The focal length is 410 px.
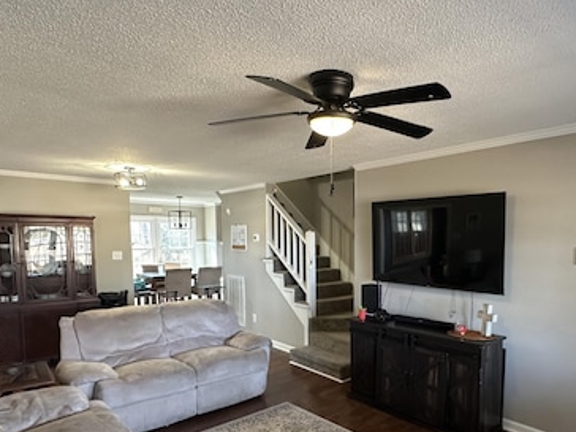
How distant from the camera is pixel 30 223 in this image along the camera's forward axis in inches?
221

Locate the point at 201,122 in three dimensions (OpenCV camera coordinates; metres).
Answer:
(-0.57, -0.62, 3.12)

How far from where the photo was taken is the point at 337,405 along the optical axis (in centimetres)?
368

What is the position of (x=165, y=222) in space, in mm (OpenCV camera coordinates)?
(-2938, 271, 10772)

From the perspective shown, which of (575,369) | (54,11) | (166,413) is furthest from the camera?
(166,413)

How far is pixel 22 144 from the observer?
4122 millimetres

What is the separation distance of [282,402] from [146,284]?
561cm

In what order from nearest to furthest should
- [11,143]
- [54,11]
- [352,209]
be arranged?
[54,11]
[11,143]
[352,209]

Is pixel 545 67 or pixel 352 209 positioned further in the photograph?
pixel 352 209

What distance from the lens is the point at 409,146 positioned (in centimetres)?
362

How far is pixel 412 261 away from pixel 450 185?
2.57ft

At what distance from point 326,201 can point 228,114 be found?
166 inches

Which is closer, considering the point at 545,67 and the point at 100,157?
the point at 545,67

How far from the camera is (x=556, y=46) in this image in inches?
68.3

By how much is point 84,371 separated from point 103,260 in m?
3.26

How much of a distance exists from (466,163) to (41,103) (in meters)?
3.13

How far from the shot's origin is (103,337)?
3.86 m

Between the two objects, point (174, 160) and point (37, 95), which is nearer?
point (37, 95)

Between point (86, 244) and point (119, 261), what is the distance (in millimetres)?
690

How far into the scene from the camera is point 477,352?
284cm

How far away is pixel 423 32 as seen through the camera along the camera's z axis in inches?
67.5

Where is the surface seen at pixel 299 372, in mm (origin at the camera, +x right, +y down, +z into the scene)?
(167, 1916, 4722)

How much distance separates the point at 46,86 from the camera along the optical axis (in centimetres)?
256
